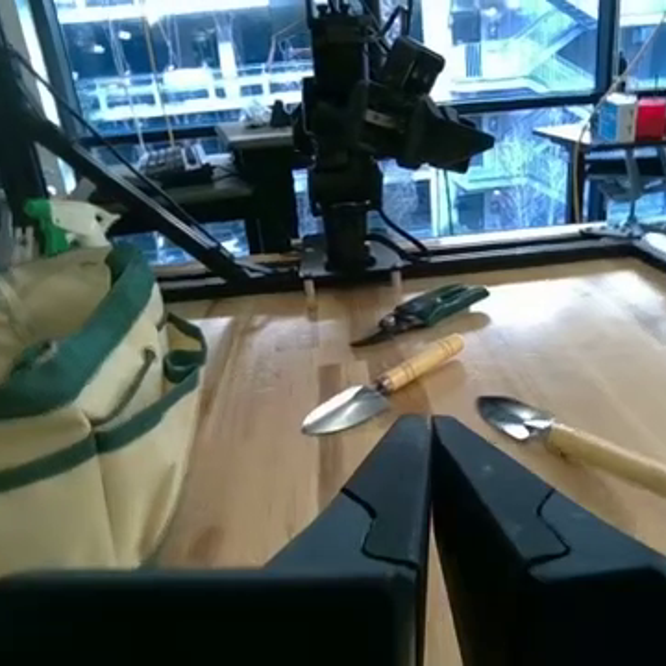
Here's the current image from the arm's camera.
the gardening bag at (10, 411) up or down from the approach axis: down
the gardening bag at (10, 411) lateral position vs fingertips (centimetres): 16 to the left
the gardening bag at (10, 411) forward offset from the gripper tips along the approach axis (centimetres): 11
